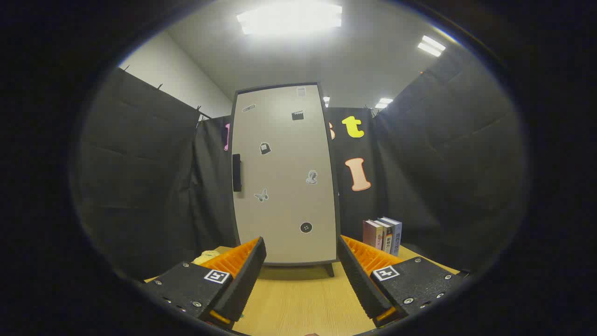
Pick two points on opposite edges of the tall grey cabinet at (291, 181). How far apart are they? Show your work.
Actual size ≈ 33.3 cm
Opposite edges: (232, 187), (335, 178)
Size in pixels = √((335 - 232)² + (187 - 178)²) = 103 px
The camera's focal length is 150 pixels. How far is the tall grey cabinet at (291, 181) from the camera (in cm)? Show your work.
Depth = focal length × actual size / size in pixels = 150 × 33.3 / 103 = 48.5 cm
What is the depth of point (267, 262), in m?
0.405
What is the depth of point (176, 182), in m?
0.880
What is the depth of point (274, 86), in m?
0.526
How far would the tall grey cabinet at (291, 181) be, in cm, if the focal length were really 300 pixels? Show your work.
Depth = focal length × actual size / size in pixels = 300 × 33.3 / 103 = 97.0 cm
